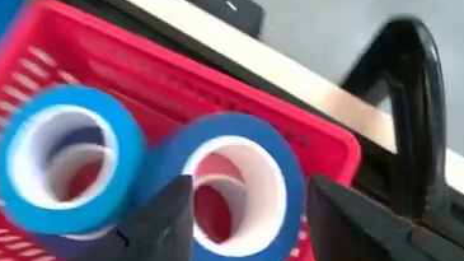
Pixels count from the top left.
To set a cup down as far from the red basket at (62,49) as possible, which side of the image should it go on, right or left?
Right.
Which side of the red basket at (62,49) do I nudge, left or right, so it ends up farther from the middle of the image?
Right.
